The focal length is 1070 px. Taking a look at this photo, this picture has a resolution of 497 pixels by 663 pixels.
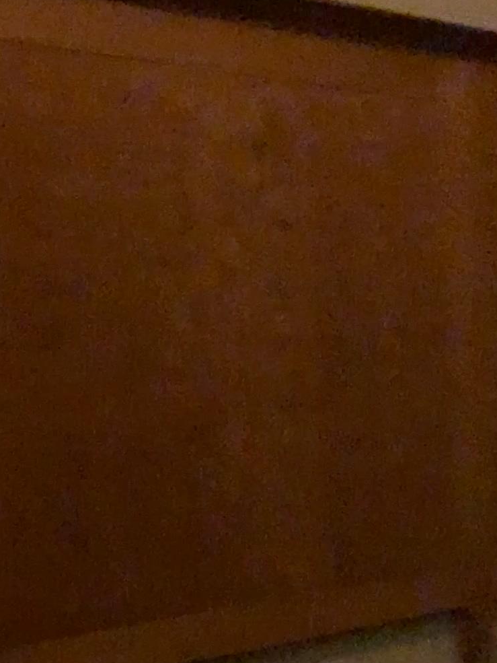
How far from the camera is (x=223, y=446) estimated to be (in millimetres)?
2253

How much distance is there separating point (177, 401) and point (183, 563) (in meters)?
0.33

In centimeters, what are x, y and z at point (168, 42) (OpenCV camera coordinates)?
(-17, -59, 225)

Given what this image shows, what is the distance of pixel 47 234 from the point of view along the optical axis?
6.72 feet

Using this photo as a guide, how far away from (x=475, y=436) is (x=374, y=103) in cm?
85

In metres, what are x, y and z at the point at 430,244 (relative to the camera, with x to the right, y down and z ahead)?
(0.44, -0.21, 2.67)

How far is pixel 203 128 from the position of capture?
229 centimetres

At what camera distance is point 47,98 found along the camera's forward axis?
207 centimetres

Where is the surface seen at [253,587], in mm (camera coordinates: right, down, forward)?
(12, 550, 2271)

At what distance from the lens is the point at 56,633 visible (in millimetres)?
1988

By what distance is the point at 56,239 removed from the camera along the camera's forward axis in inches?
81.1

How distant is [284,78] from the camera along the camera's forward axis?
243 centimetres

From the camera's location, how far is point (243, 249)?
2.33 m

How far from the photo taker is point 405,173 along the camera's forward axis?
2640mm
